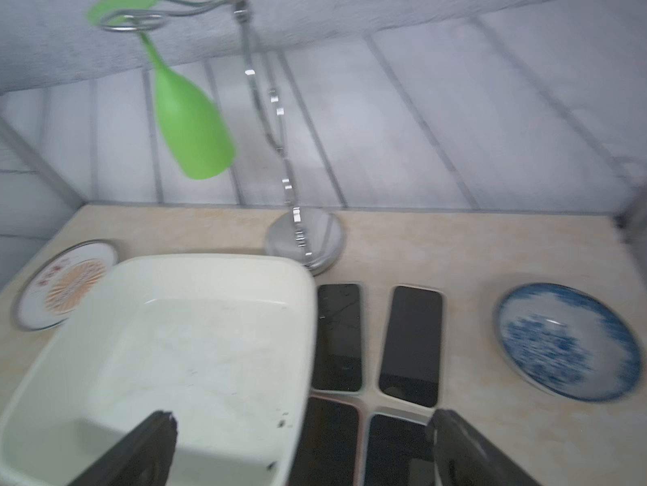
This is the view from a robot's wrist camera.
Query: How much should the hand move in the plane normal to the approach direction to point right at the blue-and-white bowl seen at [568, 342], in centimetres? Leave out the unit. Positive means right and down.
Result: (27.6, 11.5)
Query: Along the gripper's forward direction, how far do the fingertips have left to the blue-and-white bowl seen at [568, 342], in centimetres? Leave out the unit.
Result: 15.8
